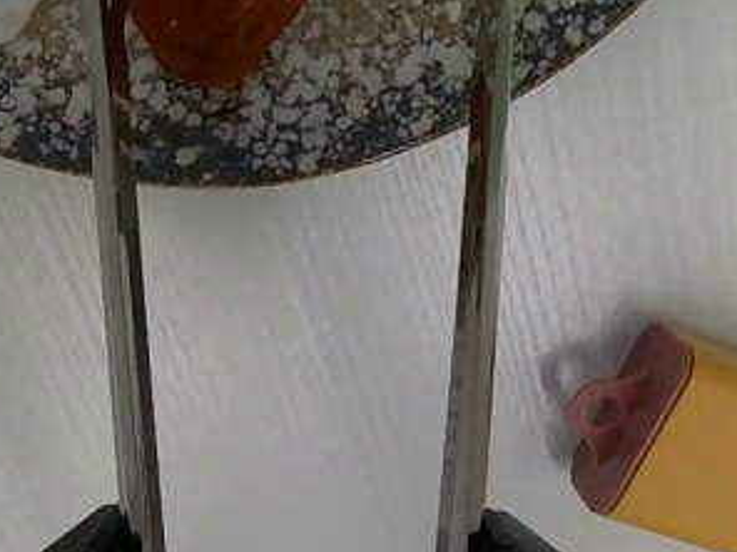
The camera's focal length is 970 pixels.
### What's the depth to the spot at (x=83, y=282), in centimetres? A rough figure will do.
Looks like 24 cm.

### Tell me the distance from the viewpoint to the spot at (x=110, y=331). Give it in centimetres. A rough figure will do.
I'd say 24 cm.

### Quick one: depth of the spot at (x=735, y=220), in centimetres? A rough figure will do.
26 cm, roughly.

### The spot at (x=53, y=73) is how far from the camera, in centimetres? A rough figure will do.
Close to 21 cm.

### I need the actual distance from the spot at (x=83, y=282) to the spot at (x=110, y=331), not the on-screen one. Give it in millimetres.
~14 mm

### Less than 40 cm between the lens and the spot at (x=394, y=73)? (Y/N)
Y

